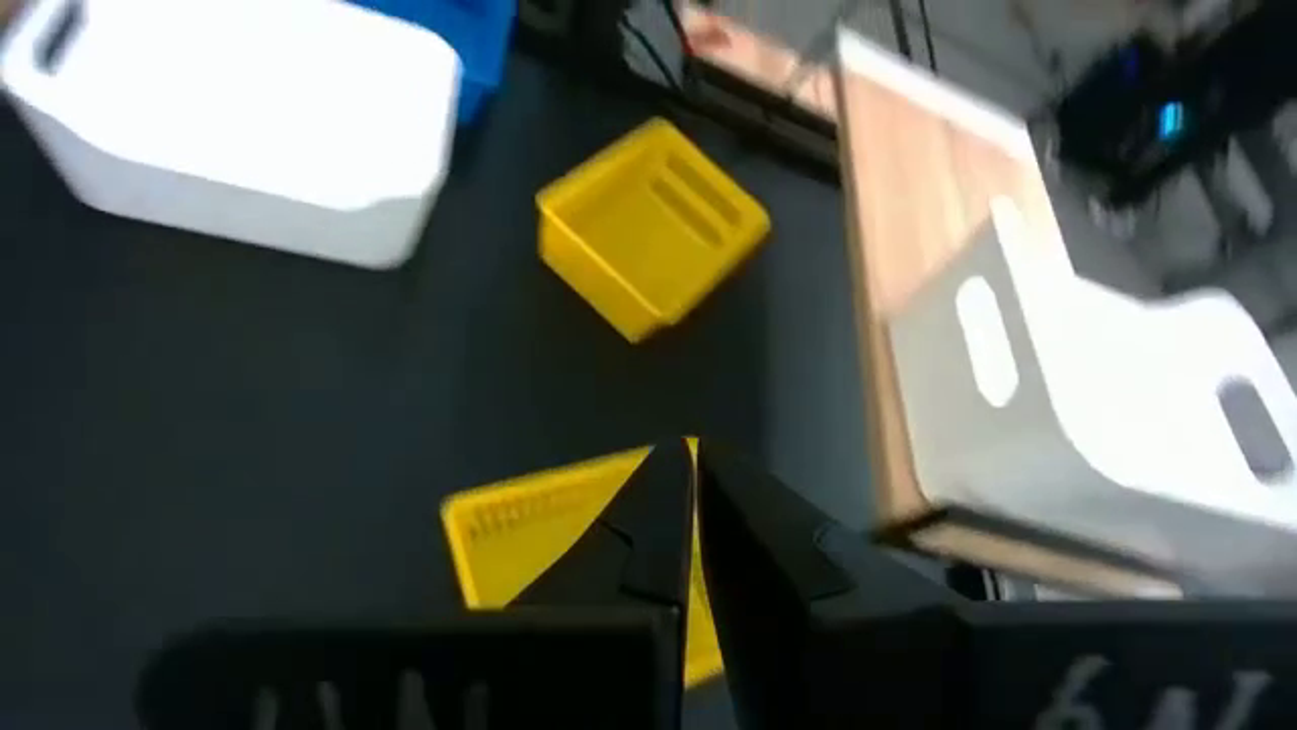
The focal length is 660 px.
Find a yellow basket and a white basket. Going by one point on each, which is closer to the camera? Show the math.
Yellow basket: at (655, 224), depth ≈ 52.9 cm
White basket: at (240, 120), depth ≈ 40.9 cm
Depths: 40.9 < 52.9
Answer: white basket
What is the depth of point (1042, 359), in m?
0.26
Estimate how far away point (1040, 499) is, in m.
0.27
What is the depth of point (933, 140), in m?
0.48
